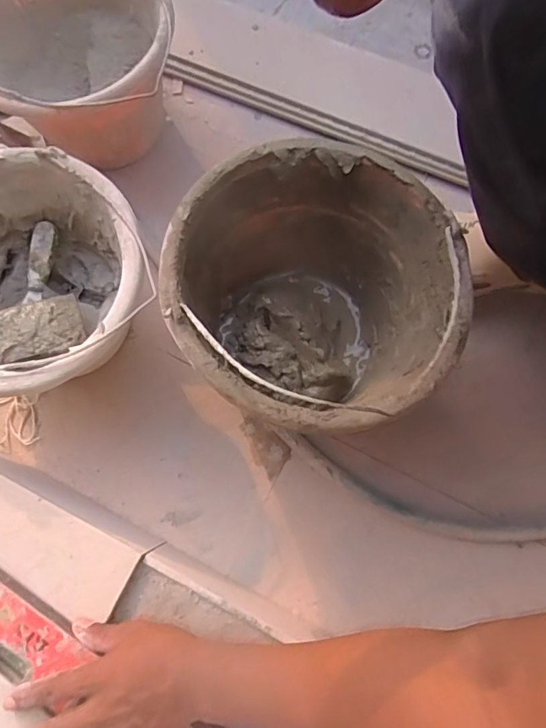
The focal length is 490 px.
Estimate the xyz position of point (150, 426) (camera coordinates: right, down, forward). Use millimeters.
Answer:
(-148, 76, 586)

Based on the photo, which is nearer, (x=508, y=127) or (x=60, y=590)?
(x=508, y=127)

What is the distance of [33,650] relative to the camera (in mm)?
418

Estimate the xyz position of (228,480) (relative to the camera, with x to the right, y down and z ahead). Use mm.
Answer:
(-53, 138, 574)

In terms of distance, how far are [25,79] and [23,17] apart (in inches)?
3.00

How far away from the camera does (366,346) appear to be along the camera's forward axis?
0.58 meters

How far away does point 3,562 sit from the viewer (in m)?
0.45

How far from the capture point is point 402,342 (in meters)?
0.59

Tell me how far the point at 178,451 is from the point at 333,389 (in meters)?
0.20

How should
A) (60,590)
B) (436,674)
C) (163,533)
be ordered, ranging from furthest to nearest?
1. (163,533)
2. (60,590)
3. (436,674)

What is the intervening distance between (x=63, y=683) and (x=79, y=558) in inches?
4.02

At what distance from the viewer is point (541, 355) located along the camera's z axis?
608 millimetres

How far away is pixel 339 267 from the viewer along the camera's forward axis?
0.62 meters

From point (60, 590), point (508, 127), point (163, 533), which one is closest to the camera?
point (508, 127)

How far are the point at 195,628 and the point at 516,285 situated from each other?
52.6cm

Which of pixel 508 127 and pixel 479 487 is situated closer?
pixel 508 127

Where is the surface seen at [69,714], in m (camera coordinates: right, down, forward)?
(-0.163, 0.280, 0.388)

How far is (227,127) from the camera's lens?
0.72 m

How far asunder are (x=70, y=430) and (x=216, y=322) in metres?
0.22

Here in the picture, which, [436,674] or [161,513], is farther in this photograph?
[161,513]

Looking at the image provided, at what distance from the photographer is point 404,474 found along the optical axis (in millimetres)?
586

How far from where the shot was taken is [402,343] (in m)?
0.59

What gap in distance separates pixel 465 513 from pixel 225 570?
28.4 centimetres
